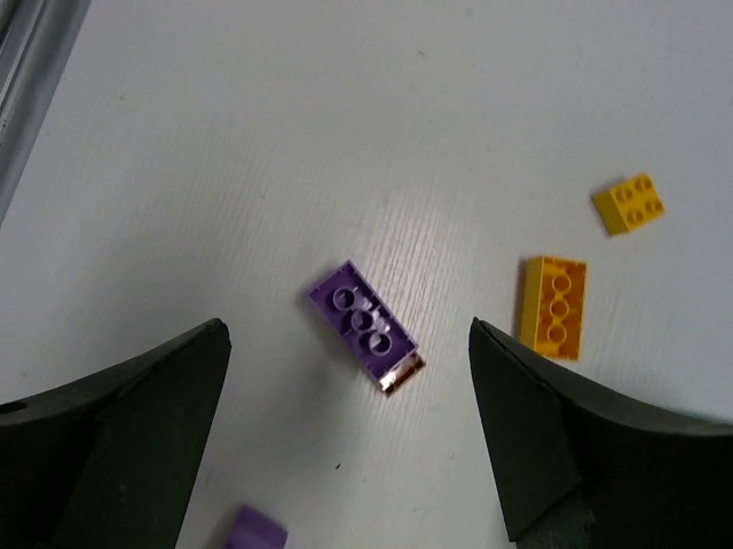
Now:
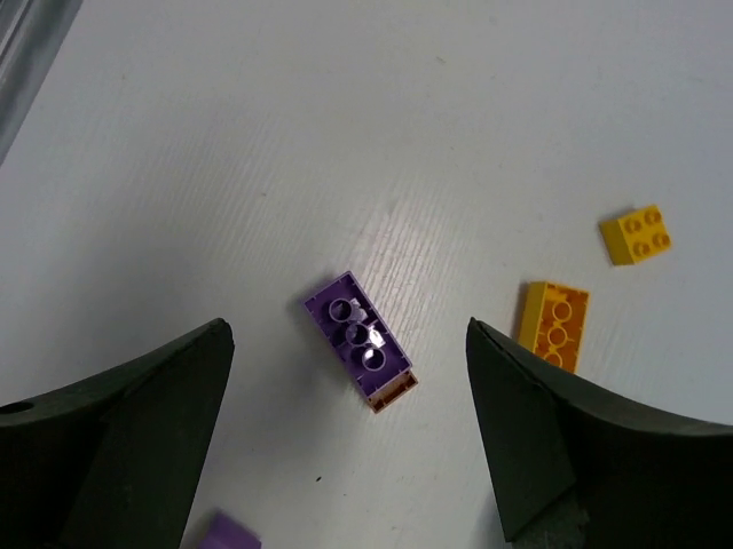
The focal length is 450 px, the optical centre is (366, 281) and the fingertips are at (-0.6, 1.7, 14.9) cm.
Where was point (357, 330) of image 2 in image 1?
[363, 318]
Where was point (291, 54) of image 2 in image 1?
[277, 61]
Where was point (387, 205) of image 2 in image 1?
[382, 197]
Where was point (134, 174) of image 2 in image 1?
[138, 187]
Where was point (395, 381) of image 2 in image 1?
[404, 364]
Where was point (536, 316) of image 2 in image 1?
[537, 290]
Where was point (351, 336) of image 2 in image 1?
[356, 324]
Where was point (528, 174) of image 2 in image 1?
[517, 154]
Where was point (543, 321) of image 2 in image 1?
[544, 295]
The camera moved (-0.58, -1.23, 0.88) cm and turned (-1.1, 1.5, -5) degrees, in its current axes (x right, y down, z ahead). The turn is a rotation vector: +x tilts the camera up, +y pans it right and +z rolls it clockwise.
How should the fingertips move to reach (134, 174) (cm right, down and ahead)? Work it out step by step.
Match in image 1: (138, 187)
Lens distortion: small
With the camera's turn undone = (138, 187) rotated by (1.1, -1.5, 5) degrees = (132, 156)
Shift in y = 156 - 174 = -18 px
Pixels from centre = 156 - 281 = -125 px
Depth = (focal length * move down - pixels from centre * move ahead) / shift = (450 * (-1.23) - (-125) * 0.88) / (-18) = (-553.5 - (-110)) / (-18) = -443.5 / (-18) = 24.6 cm
Right of the camera ~ -12.8 cm
Down from the camera ~ -5.9 cm
From the fingertips = (right, down, depth) - fingertips = (-12.8, -5.9, 24.6) - (-0.6, 1.7, 14.9) = (-12.2, -7.6, 9.7) cm
Would the fingertips close on that exact spot? no
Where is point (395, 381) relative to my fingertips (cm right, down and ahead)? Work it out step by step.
Match in image 1: (404, 364)
Lens distortion: small
With the camera's turn undone = (404, 364) rotated by (1.1, -1.5, 5) degrees = (385, 357)
Shift in y = 357 - 381 = -24 px
Pixels from centre = 357 - 281 = 76 px
Depth = (focal length * move down - pixels from centre * move ahead) / shift = (450 * (-1.23) - 76 * 0.88) / (-24) = (-553.5 - 66.88) / (-24) = -620.38 / (-24) = 25.8 cm
Right of the camera = (x - centre x) * depth / focal length = (395 - 366) * 25.8 / 450 = 1.7 cm
Down from the camera = (y - centre y) * depth / focal length = (381 - 281) * 25.8 / 450 = 5.7 cm
From the fingertips = (right, down, depth) - fingertips = (1.7, 5.7, 25.8) - (-0.6, 1.7, 14.9) = (2.3, 4.0, 10.9) cm
Would the fingertips close on that exact spot? no
